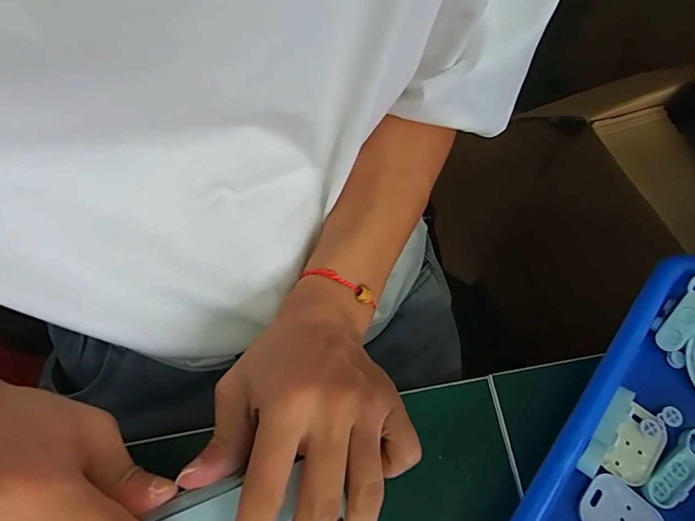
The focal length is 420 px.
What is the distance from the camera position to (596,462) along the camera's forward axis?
0.20 m

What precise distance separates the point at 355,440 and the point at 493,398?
0.285 ft

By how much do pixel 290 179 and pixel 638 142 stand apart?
620 millimetres

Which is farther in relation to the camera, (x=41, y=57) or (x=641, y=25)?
(x=641, y=25)

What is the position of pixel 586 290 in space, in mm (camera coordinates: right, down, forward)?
(328, 41, 554)

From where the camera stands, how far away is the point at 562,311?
0.59m

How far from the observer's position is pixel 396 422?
0.680 ft

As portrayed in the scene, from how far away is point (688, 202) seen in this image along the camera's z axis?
566mm

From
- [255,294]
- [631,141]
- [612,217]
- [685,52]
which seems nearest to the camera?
[255,294]

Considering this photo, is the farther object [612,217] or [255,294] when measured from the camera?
[612,217]

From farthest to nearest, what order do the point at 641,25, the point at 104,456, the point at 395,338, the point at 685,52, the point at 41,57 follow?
the point at 641,25 > the point at 685,52 > the point at 395,338 > the point at 104,456 > the point at 41,57

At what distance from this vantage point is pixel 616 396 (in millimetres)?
209

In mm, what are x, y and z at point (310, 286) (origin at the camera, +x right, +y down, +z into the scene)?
(-20, 15, 249)

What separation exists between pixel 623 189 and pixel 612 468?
0.38m

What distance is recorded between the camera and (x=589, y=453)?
199mm

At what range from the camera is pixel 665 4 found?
3.321ft

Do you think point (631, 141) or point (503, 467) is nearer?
point (503, 467)

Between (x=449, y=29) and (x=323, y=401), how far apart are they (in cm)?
19.6

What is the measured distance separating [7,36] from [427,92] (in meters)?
0.19

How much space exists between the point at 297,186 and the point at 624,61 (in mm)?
1319

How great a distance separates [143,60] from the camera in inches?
6.73

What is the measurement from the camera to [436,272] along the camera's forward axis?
38.5cm

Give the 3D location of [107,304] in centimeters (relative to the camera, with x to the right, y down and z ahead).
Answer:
(-12.0, 2.2, 22.8)
